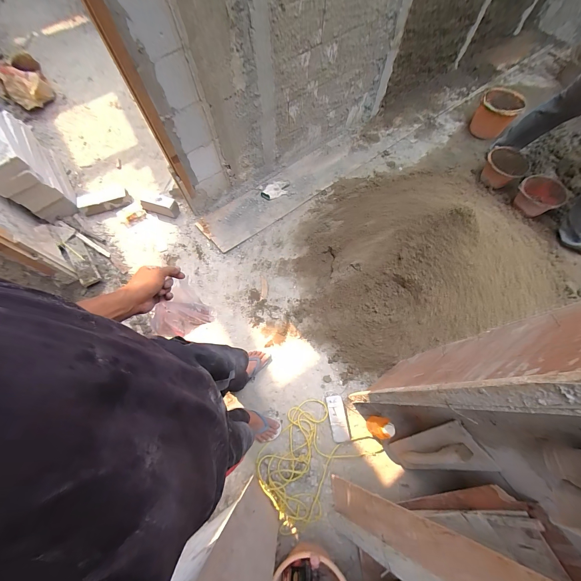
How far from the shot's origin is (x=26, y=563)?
4.96 inches

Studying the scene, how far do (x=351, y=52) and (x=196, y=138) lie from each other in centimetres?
104.0

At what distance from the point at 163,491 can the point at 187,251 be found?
1621mm

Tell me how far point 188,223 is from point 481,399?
1.775 meters

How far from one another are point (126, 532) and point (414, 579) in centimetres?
80.8

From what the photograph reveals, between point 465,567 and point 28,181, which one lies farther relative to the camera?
point 28,181

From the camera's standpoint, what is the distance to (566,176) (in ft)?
5.894

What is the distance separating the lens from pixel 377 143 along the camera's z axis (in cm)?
201.5

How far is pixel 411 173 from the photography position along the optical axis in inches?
74.33

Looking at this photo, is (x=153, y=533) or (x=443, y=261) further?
(x=443, y=261)

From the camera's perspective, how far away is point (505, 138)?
5.994 feet

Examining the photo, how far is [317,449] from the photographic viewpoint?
1239mm

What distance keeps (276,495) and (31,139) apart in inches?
108.82

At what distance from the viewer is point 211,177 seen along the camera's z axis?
1615 millimetres

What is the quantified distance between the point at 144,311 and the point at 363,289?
3.521 feet

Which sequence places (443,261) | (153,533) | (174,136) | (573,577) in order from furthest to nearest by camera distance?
(174,136) → (443,261) → (573,577) → (153,533)

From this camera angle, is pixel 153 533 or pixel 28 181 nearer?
pixel 153 533

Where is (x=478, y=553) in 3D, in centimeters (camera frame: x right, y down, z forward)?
(48.2, 67.4, 68.1)

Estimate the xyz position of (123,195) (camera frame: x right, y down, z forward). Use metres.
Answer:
(-1.168, -0.669, 1.864)

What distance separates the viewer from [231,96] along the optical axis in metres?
1.287

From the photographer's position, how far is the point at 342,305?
142.5cm

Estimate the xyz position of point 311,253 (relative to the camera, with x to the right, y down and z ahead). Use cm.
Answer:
(13.2, -22.7, 163.3)

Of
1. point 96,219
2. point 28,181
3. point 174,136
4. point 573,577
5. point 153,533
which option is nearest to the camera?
point 153,533
